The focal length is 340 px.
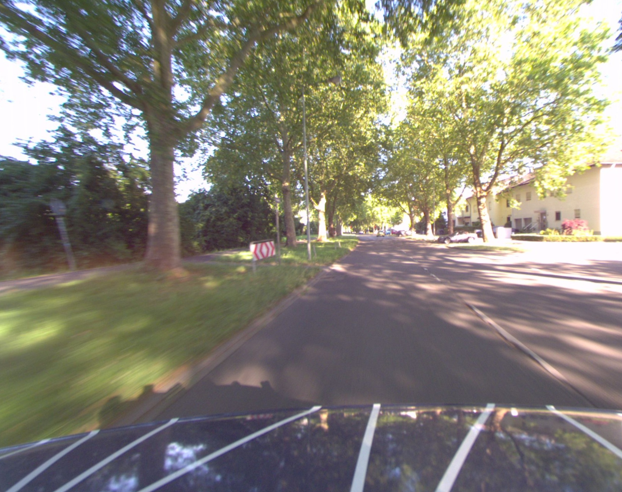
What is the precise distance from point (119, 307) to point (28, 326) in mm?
1492

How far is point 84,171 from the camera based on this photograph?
17258mm

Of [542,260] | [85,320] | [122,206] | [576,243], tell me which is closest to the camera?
[85,320]

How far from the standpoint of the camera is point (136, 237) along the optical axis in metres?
19.2

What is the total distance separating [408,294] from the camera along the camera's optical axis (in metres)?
8.46

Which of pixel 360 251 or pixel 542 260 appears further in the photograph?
pixel 360 251

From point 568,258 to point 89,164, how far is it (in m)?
23.2

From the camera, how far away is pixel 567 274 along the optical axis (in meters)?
9.75

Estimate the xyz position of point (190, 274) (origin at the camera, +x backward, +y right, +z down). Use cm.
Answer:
(-1145, -352, 87)

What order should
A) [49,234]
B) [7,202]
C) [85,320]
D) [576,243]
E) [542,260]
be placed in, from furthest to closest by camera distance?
[576,243] → [49,234] → [7,202] → [542,260] → [85,320]

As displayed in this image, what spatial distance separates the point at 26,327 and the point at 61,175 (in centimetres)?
1582

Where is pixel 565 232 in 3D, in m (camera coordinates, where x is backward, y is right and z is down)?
(-26.01, 22.65, -1.11)

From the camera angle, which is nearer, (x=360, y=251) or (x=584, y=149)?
(x=584, y=149)

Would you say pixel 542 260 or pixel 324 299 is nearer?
pixel 324 299

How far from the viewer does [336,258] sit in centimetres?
1862

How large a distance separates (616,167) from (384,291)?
98.3 feet

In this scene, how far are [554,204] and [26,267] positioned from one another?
40932mm

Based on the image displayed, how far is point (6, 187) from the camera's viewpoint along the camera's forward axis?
56.8ft

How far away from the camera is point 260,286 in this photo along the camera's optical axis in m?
9.73

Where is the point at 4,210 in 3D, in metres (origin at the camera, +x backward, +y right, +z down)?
(-16.04, -11.69, -1.46)

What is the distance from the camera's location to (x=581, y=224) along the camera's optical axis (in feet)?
80.8

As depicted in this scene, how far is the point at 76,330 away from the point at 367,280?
752 cm

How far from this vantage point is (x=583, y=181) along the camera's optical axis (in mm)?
27242
